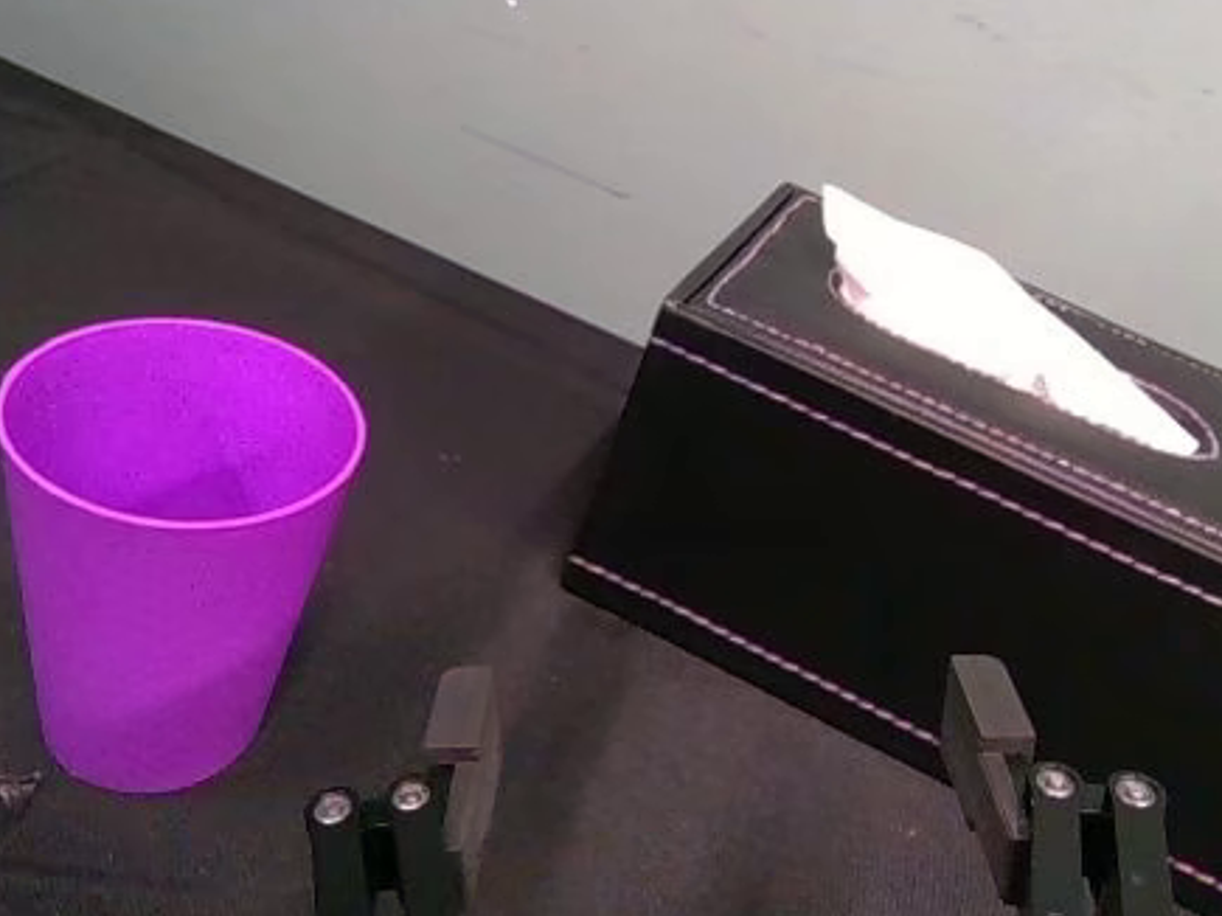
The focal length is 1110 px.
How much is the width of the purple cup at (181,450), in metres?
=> about 0.054 metres
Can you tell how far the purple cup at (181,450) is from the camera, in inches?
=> about 9.4 inches
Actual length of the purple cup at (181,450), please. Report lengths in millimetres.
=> about 93 millimetres
